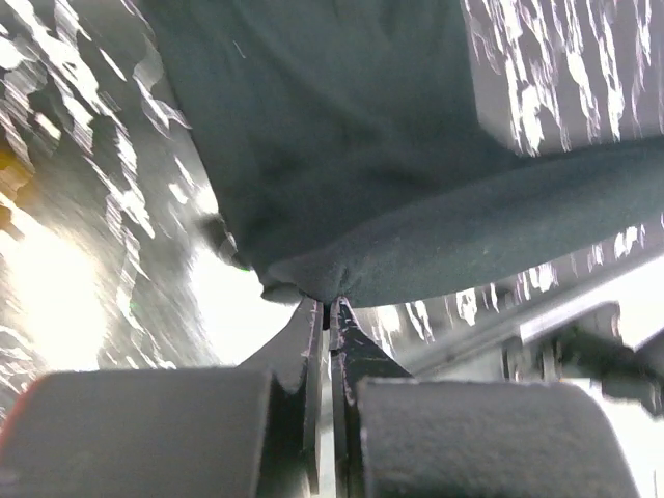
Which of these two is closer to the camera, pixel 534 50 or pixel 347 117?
pixel 347 117

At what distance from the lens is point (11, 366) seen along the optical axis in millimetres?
274

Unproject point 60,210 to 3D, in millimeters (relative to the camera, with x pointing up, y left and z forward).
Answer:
(29, 187, 274)

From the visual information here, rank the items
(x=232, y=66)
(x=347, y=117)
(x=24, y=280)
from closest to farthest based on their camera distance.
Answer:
1. (x=24, y=280)
2. (x=232, y=66)
3. (x=347, y=117)

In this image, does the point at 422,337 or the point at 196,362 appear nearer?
the point at 196,362

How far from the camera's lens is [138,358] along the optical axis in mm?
306

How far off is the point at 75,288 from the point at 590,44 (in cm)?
57.2

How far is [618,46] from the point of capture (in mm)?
476

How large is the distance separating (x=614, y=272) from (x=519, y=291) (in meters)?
0.175

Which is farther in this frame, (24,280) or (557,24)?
(557,24)

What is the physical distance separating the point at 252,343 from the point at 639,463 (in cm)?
62.1

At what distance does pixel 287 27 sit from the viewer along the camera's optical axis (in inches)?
12.58

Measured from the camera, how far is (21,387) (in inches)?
10.92

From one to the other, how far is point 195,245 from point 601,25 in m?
0.508

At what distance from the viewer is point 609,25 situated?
1.525ft

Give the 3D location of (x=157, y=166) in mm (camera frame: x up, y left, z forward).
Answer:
(63, 129, 294)

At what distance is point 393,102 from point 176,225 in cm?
21.7

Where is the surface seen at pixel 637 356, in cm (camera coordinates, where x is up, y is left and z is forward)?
(-10.4, -30.6, 40.2)

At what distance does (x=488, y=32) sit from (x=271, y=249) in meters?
0.305

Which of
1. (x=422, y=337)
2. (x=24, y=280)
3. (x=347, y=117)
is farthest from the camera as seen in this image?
(x=422, y=337)

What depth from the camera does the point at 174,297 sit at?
311 mm

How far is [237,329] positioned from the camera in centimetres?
33.4

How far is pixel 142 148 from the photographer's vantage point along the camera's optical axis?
28.9 cm
